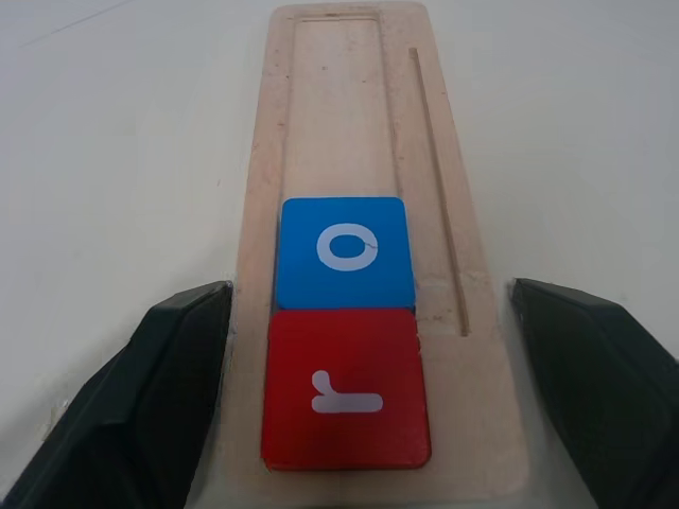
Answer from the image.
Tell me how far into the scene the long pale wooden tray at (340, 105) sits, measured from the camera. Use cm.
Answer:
Approx. 14.1 cm
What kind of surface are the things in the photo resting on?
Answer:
They are resting on a plain, whitish, flat surface.
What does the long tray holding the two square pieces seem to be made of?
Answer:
Pale wood
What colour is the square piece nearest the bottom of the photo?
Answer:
Red
